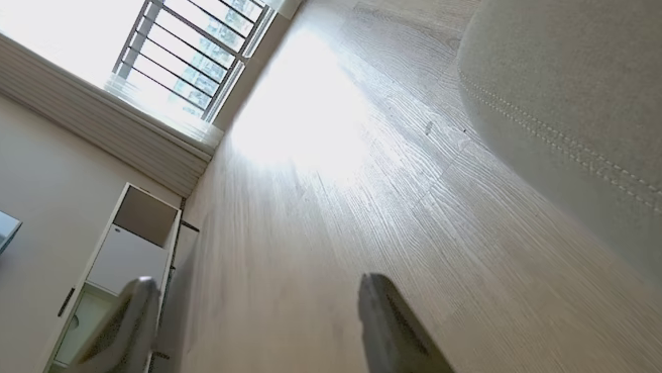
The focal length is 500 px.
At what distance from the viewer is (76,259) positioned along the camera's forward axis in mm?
2495

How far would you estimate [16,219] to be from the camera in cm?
235.5

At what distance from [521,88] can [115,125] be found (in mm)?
3751

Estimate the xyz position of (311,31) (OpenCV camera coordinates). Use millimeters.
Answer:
(-120, -878, 2930)

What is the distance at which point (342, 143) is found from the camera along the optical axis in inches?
64.35

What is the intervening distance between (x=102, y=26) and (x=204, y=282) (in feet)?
7.93

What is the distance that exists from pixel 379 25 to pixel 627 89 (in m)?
1.70

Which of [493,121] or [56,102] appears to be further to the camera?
[56,102]

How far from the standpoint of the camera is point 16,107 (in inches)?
134.81

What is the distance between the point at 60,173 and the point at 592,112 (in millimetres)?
3366

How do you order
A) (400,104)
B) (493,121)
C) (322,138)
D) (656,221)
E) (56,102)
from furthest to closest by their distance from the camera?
(56,102), (322,138), (400,104), (493,121), (656,221)

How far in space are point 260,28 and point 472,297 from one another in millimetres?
3298

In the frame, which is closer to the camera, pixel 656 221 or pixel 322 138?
pixel 656 221

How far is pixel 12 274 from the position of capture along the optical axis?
2128mm

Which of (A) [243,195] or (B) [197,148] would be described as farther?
(B) [197,148]

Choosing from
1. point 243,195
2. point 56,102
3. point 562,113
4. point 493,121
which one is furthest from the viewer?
point 56,102

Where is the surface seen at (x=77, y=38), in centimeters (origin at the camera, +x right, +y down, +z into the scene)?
(-191.6, -112.1, 360.7)

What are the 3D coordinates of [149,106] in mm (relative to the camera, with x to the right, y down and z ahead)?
(-1381, -607, 3706)

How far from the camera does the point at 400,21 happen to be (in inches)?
67.98

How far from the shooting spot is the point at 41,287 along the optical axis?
2181 mm

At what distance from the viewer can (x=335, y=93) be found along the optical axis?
6.418 feet

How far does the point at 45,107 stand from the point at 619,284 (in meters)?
3.86

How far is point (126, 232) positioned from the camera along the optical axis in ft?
7.55
